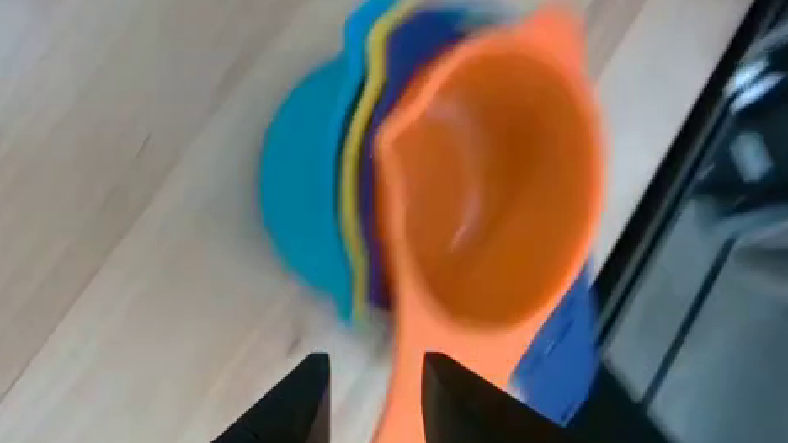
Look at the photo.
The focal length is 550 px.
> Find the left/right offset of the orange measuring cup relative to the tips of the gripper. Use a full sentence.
Seen from the wrist camera, the orange measuring cup is offset from the fingertips by 3.6 centimetres right.
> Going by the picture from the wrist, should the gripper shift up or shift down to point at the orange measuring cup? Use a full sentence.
Pointing the TCP at the orange measuring cup means moving it in the image up.
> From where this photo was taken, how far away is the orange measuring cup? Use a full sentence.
In camera coordinates, the orange measuring cup has a depth of 15.2 centimetres.
